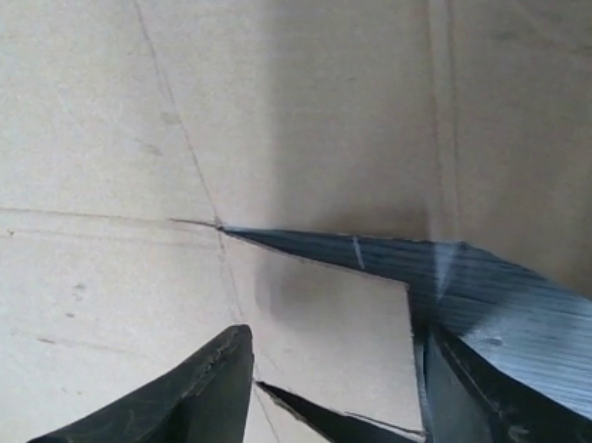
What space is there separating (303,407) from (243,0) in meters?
0.132

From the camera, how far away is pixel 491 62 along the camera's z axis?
0.099 meters

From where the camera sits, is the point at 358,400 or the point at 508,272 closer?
the point at 508,272

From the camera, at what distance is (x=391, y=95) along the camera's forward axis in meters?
0.111

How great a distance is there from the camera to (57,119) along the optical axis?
0.504 feet

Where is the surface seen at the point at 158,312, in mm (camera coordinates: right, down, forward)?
(-46, 30, 189)

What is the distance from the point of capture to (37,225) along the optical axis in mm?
187

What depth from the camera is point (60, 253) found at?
0.191 metres

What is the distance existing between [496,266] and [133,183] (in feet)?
0.318

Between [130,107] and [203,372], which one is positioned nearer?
[203,372]

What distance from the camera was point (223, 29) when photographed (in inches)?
4.63

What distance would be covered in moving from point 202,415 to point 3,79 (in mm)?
107

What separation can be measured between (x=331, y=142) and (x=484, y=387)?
60 millimetres

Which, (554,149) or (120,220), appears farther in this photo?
(120,220)

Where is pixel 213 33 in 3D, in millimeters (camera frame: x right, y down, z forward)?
(-16, -38, 119)

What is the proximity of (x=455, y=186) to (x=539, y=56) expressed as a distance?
0.031 m

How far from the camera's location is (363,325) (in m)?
0.152

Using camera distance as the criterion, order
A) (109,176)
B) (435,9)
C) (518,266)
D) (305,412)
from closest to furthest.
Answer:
(435,9), (518,266), (109,176), (305,412)

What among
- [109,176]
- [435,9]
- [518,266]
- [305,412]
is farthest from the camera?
[305,412]

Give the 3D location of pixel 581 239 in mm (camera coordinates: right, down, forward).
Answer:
(59, 4, 111)

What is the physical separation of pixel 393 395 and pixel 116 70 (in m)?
0.116

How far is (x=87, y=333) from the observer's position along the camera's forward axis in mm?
216

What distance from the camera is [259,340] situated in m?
0.176
